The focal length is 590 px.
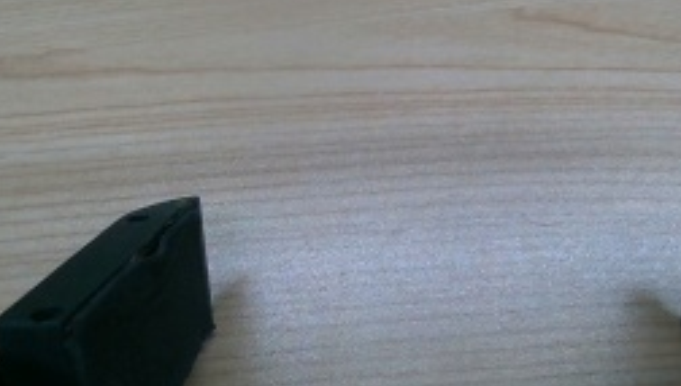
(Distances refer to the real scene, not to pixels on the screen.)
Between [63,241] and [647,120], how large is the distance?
0.115 metres

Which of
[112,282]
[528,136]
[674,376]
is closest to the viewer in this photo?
[112,282]

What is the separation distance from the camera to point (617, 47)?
12.3cm

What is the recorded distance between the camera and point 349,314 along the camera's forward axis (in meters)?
0.100

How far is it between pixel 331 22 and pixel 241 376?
0.078 metres

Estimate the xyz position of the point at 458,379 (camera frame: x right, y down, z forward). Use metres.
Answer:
(0.019, 0.030, 0.094)

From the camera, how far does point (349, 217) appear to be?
109 millimetres

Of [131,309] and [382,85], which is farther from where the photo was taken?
[382,85]

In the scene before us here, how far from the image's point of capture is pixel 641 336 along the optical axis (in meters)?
0.094

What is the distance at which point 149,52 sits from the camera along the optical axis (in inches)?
5.19

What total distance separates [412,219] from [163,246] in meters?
0.048

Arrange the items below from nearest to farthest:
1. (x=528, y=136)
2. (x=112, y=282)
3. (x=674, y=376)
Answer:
(x=112, y=282)
(x=674, y=376)
(x=528, y=136)

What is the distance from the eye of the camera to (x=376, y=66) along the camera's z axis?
12.5cm

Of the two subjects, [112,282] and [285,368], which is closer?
[112,282]

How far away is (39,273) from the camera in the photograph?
10.8 cm

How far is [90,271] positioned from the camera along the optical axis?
6.8cm

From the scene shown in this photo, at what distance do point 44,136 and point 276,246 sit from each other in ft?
0.180

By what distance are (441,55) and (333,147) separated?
0.032 metres

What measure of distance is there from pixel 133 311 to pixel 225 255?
3.9 centimetres

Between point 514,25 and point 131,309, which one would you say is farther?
point 514,25

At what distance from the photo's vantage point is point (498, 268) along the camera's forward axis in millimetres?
102

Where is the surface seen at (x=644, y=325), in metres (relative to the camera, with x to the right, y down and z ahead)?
(0.051, 0.022, 0.095)

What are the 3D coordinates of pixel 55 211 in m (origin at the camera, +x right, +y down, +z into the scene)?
(-0.053, 0.004, 0.115)
